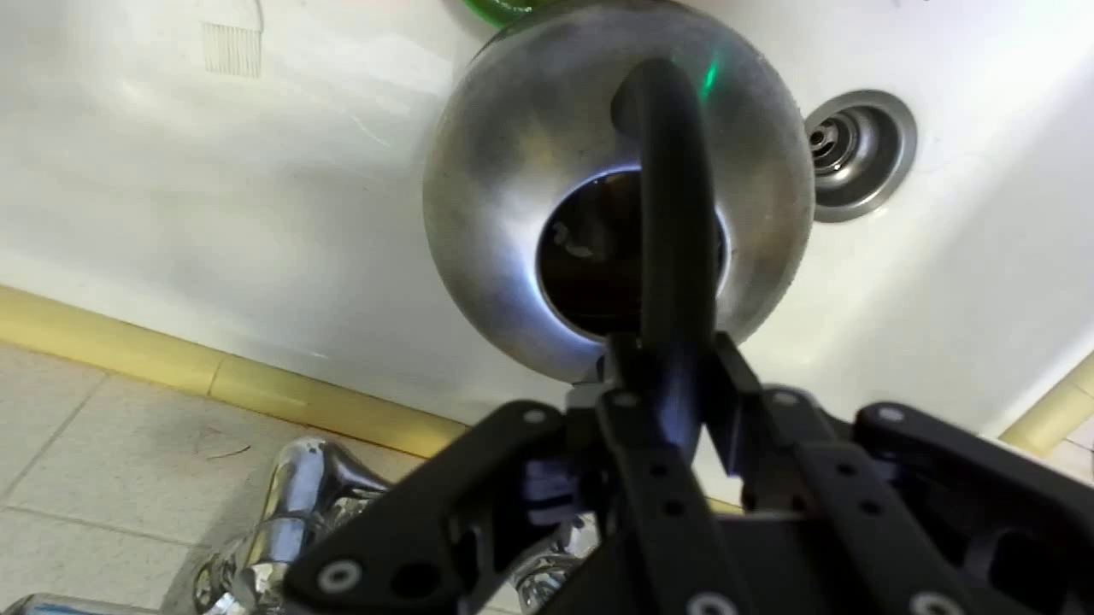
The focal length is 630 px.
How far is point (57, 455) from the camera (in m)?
0.298
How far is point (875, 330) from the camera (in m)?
0.559
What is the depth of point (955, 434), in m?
0.115
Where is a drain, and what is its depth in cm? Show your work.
Pixel: (866, 158)
Endpoints: (857, 91), (869, 211)
Span in pixels = √((869 − 857)² + (211 − 91)²) = 121 px
Actual span ≈ 10.2 cm
Depth = focal length × actual span ÷ span in pixels = 630 × 10.2 ÷ 121 = 53.1 cm
